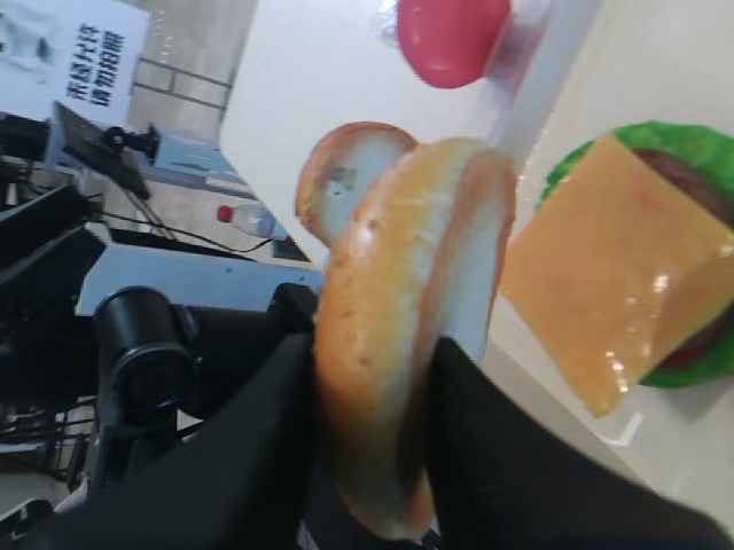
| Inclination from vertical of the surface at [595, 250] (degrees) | 85 |
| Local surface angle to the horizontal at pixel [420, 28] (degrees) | 53 |
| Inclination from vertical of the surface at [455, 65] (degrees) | 16 |
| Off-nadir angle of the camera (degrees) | 53 |
